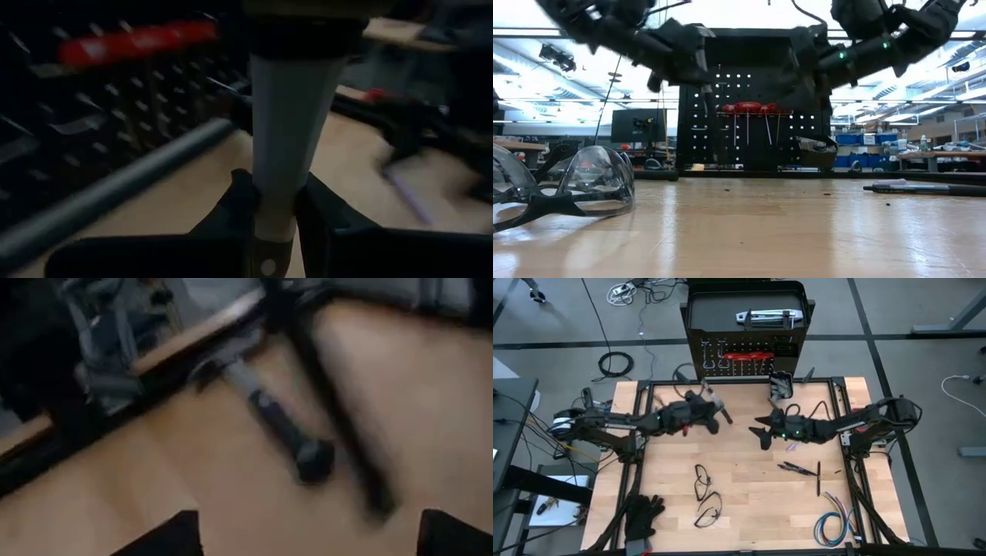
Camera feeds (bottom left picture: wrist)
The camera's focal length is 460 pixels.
What's the z-distance of the black grip located at (295,445) from the camera in inches? No need to be exact. Reply in plain English. Answer: The estimated depth of the black grip located at (295,445) from the camera is 14 inches.
